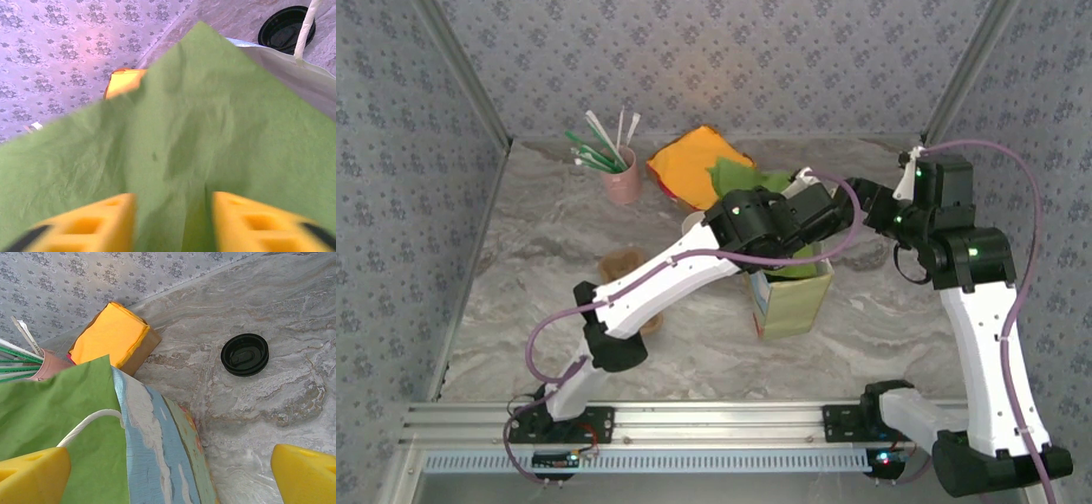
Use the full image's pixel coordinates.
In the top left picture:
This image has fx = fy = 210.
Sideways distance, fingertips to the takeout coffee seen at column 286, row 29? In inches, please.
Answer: right 8.2
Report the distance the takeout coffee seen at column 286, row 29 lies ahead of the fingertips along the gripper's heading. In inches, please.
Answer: 13.8
